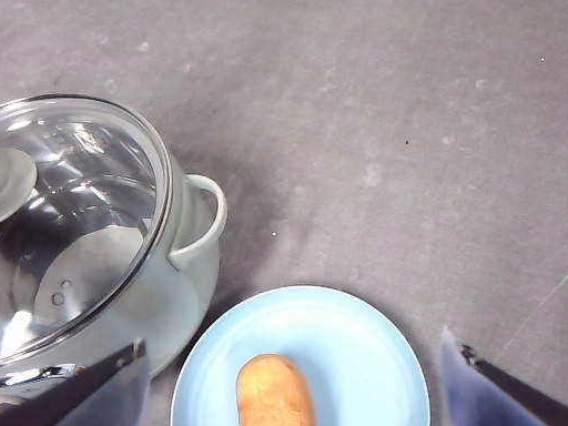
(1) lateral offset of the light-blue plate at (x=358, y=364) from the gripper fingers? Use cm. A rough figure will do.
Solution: 5 to the right
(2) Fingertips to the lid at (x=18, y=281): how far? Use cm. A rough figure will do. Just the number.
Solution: 43
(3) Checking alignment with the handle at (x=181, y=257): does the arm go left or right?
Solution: left
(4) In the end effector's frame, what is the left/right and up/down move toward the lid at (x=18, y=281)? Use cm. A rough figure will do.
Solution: 26 to the left / 12 down
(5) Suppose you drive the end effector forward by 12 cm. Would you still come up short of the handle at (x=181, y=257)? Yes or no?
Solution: yes
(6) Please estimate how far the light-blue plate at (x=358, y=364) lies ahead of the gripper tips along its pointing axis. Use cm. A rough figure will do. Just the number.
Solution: 24
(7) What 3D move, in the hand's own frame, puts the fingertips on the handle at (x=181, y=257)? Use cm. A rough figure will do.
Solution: 8 to the left / 6 down / 22 forward
